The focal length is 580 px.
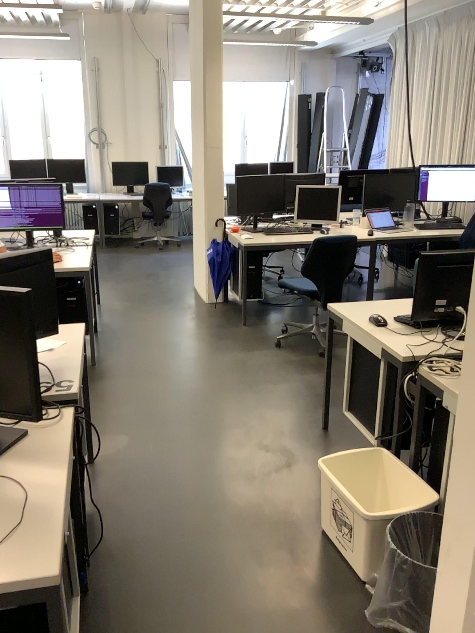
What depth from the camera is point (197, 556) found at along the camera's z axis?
2.27 metres

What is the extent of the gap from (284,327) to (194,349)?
76 centimetres

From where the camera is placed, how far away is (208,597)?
207 cm

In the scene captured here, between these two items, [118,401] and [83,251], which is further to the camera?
[83,251]

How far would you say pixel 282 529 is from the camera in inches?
95.9

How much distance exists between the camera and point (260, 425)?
3309 millimetres

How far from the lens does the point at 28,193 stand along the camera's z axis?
14.5ft

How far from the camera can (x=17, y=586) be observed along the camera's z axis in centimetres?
118

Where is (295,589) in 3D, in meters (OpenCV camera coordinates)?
(0.21, 0.99, 2.12)

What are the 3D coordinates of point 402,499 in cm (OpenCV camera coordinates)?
(63, 70, 224)

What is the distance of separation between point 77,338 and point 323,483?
119 centimetres

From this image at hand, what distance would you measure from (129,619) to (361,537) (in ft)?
2.81

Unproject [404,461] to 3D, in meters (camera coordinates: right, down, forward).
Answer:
(0.73, 0.63, 2.57)

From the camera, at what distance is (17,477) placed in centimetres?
150

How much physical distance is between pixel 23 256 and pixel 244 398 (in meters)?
1.83

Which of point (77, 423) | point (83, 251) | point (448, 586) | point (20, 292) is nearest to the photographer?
point (20, 292)

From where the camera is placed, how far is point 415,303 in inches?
106

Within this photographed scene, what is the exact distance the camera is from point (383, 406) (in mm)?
2717

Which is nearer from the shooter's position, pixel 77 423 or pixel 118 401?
pixel 77 423

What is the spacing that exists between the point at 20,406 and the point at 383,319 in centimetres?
185

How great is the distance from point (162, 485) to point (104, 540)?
1.40 feet

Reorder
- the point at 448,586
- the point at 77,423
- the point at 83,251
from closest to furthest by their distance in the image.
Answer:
the point at 448,586 → the point at 77,423 → the point at 83,251
